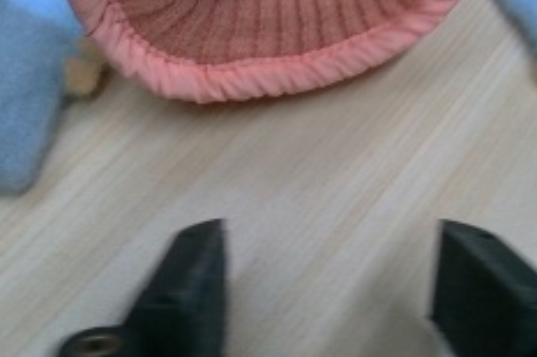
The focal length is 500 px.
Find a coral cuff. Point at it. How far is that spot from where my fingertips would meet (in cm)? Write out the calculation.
Where the fingertips would meet: at (333, 256), depth ~ 11.2 cm
Coral cuff: at (266, 31), depth ~ 12.7 cm
Ahead = object depth - fingertip depth = 12.7 - 11.2 = 1.5 cm
Right of the fingertips ~ -1.6 cm
Down from the fingertips ~ -5.7 cm
Distance = sqrt(ahead**2 + right**2 + down**2) = sqrt(1.5**2 + (-1.6)**2 + (-5.7)**2) = 6.1 cm
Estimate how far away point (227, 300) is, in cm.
10.7
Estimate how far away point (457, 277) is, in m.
0.09
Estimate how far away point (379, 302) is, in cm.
11.3
